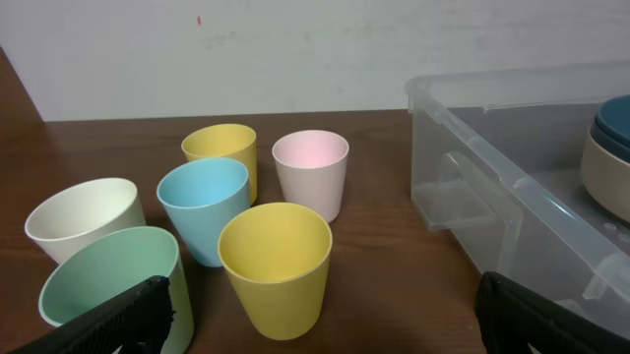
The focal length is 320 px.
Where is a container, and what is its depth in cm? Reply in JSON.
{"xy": [504, 121], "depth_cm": 35.2}
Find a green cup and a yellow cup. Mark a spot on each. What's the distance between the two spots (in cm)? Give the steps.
Green cup: at (134, 255), depth: about 23.3 cm
Yellow cup: at (277, 239), depth: about 25.3 cm
Offset in the image plane: about 10.3 cm
Depth offset = 25.3 - 23.3 = 2.0 cm
Straight-line distance = sqrt(offset in the image plane^2 + depth offset^2) = sqrt(10.3^2 + 2.0^2) = 10.5 cm
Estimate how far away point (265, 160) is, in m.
0.46
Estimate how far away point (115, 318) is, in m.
0.07
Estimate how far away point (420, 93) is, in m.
0.29
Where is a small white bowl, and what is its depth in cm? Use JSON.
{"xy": [604, 167], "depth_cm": 30.0}
